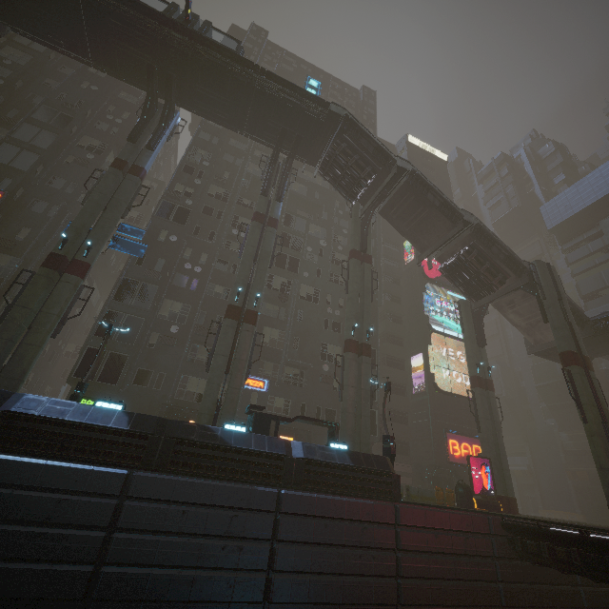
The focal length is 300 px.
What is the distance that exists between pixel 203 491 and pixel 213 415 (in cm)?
555

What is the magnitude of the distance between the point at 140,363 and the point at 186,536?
49.1ft

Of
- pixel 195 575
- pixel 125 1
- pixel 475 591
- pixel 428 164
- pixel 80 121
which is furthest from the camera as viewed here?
pixel 428 164

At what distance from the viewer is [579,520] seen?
4166 cm

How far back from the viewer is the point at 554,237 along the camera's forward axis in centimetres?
5697

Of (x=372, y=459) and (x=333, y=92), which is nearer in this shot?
(x=372, y=459)

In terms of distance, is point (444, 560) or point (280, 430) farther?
point (280, 430)

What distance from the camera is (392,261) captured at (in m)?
43.9

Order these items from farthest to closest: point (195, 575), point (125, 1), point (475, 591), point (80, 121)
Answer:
point (80, 121) > point (125, 1) > point (475, 591) > point (195, 575)

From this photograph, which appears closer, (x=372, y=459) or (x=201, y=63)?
(x=372, y=459)

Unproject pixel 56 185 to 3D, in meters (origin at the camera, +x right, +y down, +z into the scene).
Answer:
(-22.15, -10.67, 27.20)

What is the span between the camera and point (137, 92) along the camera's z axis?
35594 millimetres

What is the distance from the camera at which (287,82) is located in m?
23.8

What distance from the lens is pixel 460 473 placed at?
2891 centimetres

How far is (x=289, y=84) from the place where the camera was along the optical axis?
2388 cm

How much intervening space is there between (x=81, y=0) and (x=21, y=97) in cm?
1544

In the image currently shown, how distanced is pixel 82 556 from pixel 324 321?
24.6 metres

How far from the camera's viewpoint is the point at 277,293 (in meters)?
30.8

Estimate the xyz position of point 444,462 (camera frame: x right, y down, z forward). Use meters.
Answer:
(13.26, 14.97, 28.77)

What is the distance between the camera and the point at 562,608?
52.6 feet

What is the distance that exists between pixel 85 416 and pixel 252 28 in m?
61.7

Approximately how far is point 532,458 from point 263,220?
5678 cm

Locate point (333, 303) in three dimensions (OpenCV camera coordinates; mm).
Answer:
(3154, -155, 33094)
